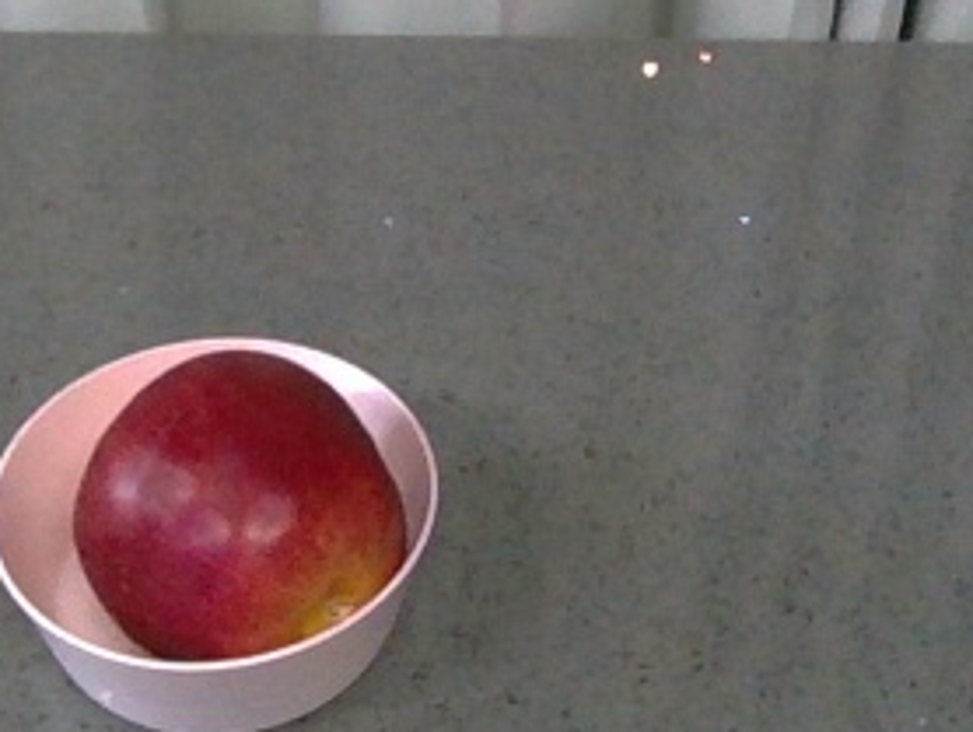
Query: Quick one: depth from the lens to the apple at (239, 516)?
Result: 34 centimeters.
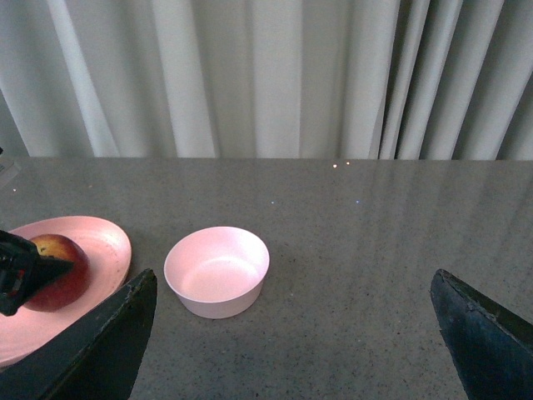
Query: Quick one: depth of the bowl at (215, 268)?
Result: 43 centimeters.
